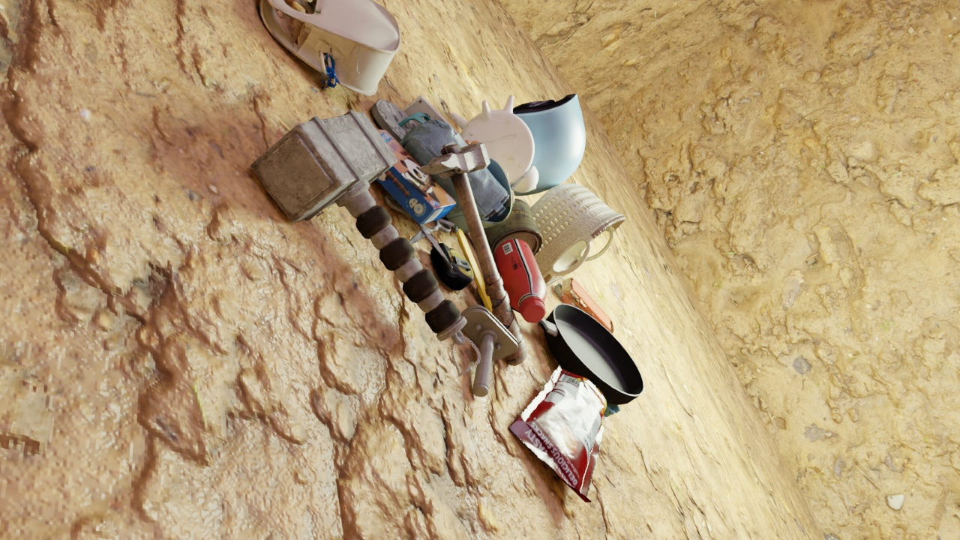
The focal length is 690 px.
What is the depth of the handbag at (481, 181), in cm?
104.1
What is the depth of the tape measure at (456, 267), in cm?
94.8
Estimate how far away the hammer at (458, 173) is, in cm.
94.1
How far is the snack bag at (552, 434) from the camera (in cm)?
94.7
